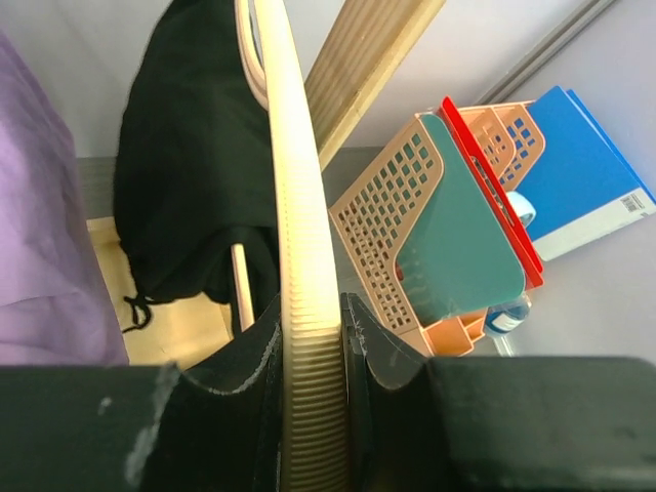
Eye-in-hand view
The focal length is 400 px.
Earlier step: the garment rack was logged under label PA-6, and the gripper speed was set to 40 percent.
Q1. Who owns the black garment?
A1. I can't tell from the photo who owns it.

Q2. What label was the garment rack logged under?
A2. The garment rack was logged under label PA-6.

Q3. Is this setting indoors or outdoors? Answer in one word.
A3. Indoors

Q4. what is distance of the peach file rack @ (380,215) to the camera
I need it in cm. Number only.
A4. 62.5

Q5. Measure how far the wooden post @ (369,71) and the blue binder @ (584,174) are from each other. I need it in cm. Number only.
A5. 58.0

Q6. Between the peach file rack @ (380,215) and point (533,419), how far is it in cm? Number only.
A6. 60.0

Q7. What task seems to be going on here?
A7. Handling clothes on a rack

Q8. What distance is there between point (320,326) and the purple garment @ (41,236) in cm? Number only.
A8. 19.2

